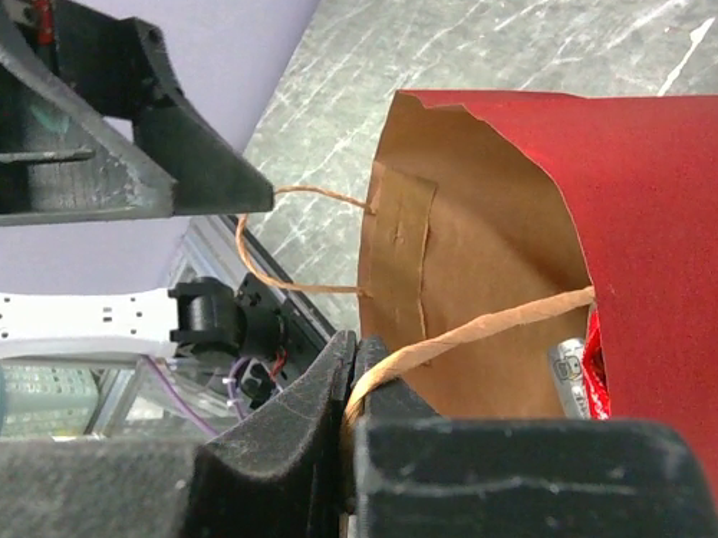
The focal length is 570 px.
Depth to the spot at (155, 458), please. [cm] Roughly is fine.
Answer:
Its depth is about 3 cm.
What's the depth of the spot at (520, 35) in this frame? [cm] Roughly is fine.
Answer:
Around 55 cm.
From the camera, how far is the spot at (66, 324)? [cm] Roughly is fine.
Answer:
The camera is 54 cm from the spot at (66, 324).
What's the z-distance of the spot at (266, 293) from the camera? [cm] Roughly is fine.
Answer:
Its depth is about 73 cm.
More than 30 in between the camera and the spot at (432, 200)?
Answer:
No.
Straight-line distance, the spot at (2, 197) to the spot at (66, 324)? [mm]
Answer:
Roughly 367 mm in a straight line.
